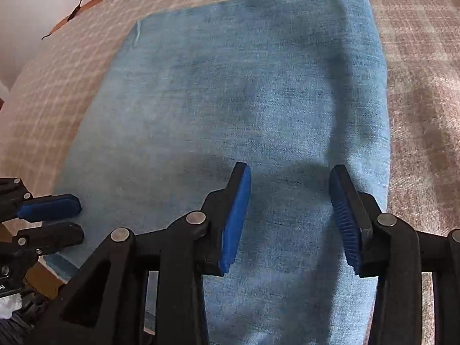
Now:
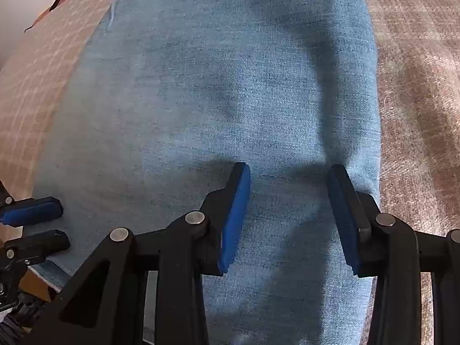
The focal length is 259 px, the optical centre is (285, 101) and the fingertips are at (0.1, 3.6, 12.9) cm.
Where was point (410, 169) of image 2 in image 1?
[415, 184]
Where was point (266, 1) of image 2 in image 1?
[286, 23]
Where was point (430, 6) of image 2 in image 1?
[439, 27]
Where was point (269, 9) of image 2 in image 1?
[289, 31]
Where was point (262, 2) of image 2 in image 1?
[282, 24]
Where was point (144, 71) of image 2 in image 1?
[171, 85]
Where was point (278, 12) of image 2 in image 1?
[297, 33]
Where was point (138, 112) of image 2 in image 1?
[163, 123]
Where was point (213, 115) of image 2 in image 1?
[233, 124]
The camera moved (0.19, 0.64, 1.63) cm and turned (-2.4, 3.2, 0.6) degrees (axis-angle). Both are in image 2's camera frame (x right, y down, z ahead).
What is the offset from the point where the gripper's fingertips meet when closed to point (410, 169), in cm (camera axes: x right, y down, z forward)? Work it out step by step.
In image 1: (415, 184)
Lens distortion: too large to triangulate
Depth ≈ 14.1 cm
Right of the camera ≈ 7.6 cm
Down from the camera ≈ 4.1 cm
Offset = (right, down, depth) − fingertips = (7.6, 4.1, 14.1) − (0.1, 3.6, 12.9) = (7.5, 0.5, 1.2) cm
Between the fingers? no
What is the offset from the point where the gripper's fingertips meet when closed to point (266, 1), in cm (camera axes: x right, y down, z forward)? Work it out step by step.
In image 1: (286, 23)
Lens distortion: too large to triangulate
Depth ≈ 14.8 cm
Right of the camera ≈ -1.2 cm
Down from the camera ≈ -6.0 cm
Offset = (right, down, depth) − fingertips = (-1.2, -6.0, 14.8) − (0.1, 3.6, 12.9) = (-1.3, -9.6, 1.9) cm
Between the fingers? no
